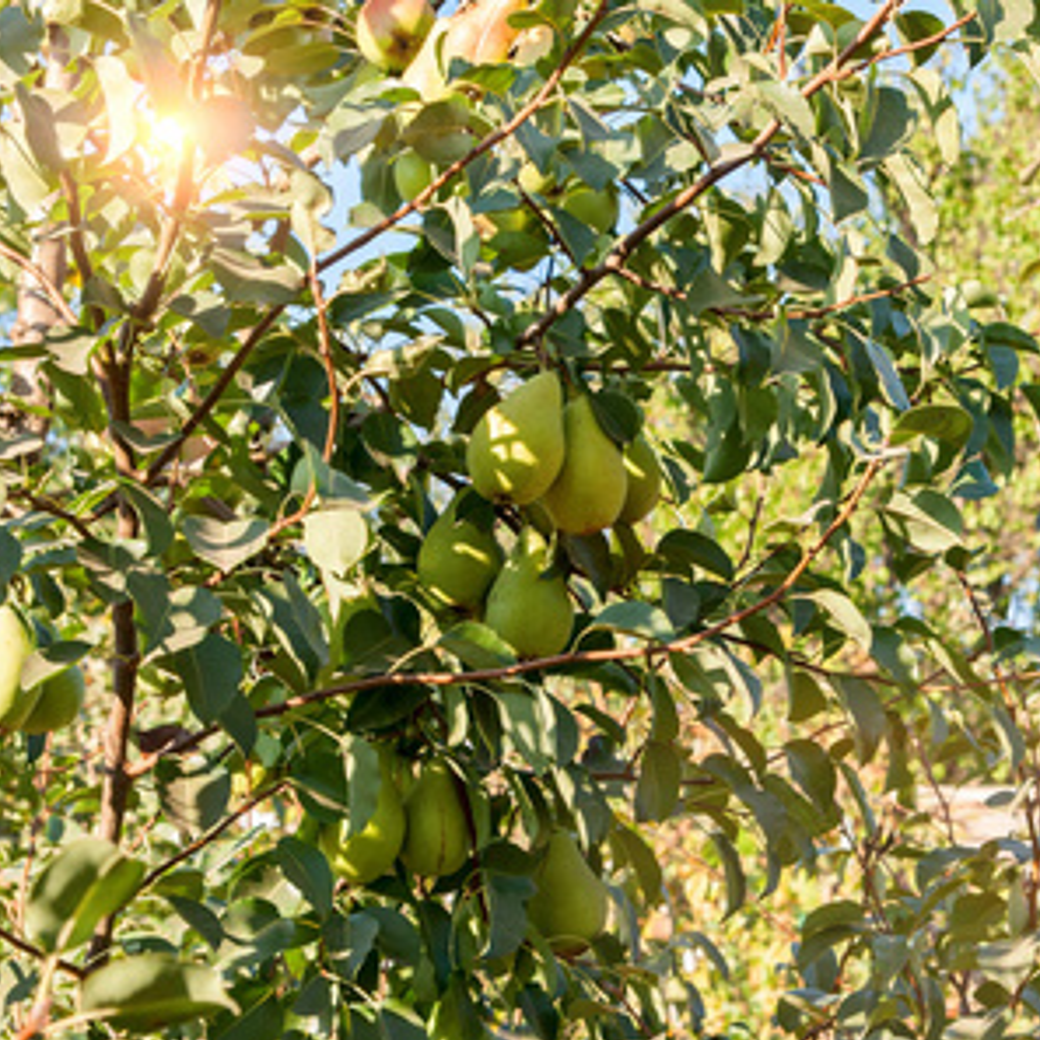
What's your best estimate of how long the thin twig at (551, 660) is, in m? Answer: 0.50
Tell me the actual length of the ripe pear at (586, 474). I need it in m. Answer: 0.09
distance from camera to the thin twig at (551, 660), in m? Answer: 1.49
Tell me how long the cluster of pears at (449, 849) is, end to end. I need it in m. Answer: 0.19
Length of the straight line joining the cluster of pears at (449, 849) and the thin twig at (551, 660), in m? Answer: 0.19
